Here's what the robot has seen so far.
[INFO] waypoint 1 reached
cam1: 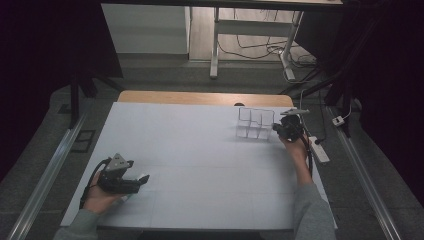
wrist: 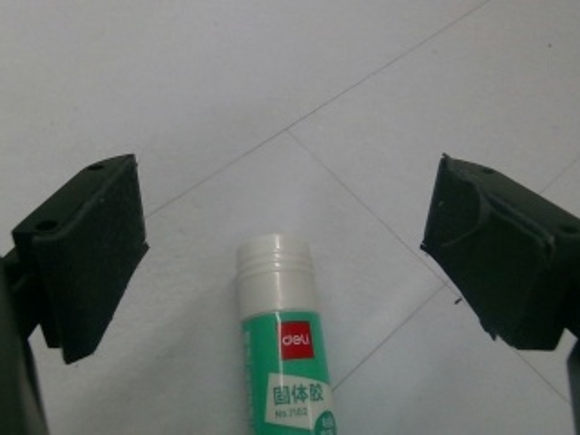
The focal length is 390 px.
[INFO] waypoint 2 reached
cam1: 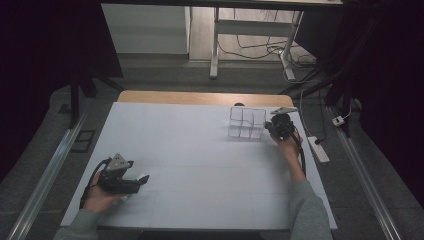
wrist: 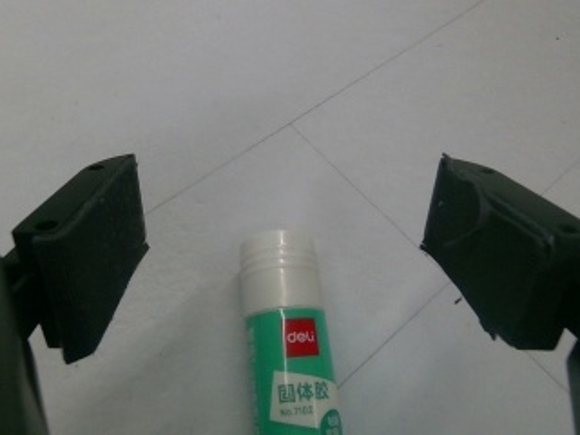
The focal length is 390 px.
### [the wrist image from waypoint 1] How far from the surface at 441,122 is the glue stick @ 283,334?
12.8 centimeters.

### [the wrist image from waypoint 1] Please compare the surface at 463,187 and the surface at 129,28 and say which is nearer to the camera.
The surface at 463,187.

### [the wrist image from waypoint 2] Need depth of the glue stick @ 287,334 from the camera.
10.9 centimeters.

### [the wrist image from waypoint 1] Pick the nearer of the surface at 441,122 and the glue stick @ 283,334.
The glue stick @ 283,334.

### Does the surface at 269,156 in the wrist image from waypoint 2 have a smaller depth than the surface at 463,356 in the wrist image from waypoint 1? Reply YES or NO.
NO.

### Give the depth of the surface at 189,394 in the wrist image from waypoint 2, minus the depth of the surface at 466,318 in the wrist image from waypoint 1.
-2.2 centimeters.

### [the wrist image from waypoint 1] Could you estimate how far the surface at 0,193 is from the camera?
15.0 centimeters.

